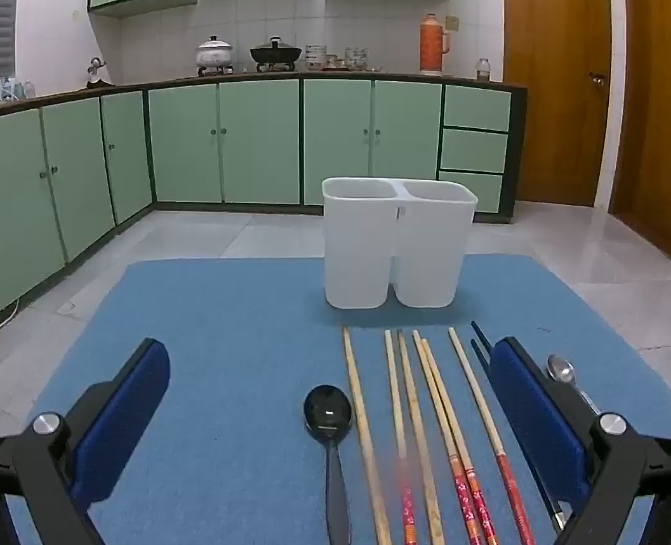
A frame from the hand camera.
Looking at the surface at (128, 532) and the surface at (426, 456), the one further back is the surface at (426, 456).
The surface at (409, 156) and the surface at (133, 397) are 79 inches apart.
Weighing the surface at (133, 397) against the surface at (492, 528) for camera distance, the nearer is the surface at (133, 397).
The depth of the surface at (409, 156) is 77 inches.
The distance between the lens and the surface at (544, 37) is 78 inches.
